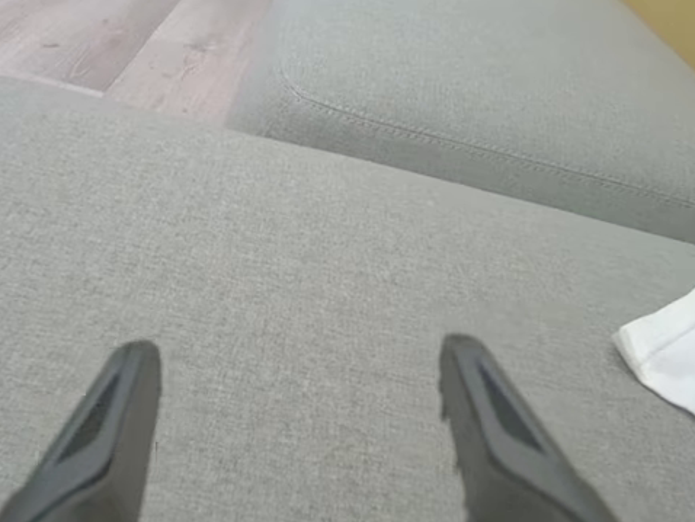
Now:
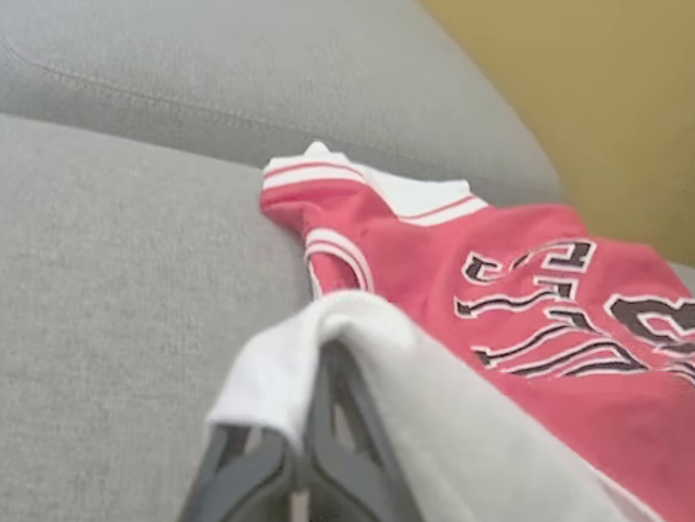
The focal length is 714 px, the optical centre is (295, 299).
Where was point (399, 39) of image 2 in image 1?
[645, 75]
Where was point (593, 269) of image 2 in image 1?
moved
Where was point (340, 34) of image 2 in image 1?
[589, 70]
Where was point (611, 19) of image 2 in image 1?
out of view
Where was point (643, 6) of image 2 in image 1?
out of view
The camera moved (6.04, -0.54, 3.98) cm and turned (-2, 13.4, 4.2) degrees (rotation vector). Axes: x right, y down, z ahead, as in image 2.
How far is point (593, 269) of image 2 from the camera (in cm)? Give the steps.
In image 1: it moved, so can't triangulate
Depth by eye ~ 33.9 cm
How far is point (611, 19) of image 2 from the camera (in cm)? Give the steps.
In image 1: out of view, so can't triangulate
Depth by eye ~ 74.3 cm
